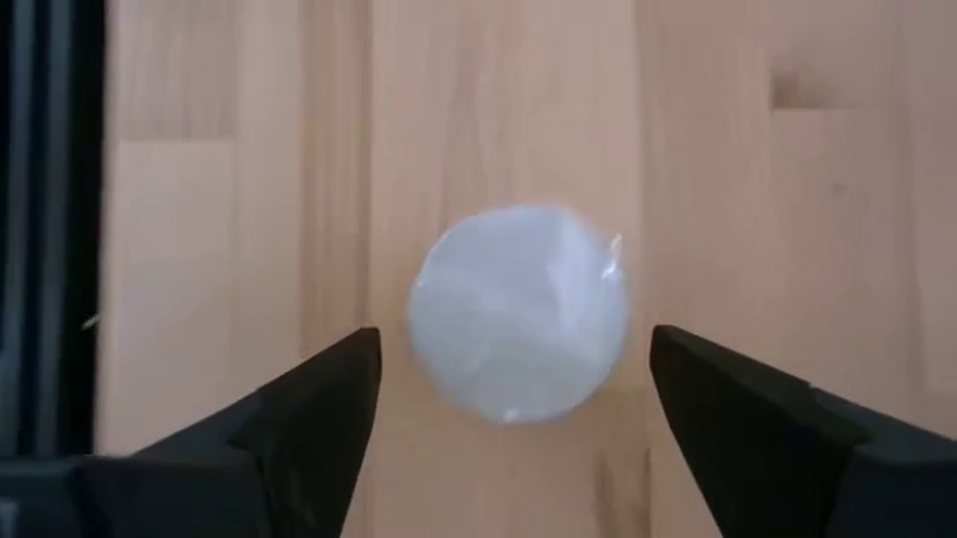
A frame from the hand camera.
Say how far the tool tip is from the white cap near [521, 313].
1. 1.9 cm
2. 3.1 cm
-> 1. 1.9 cm
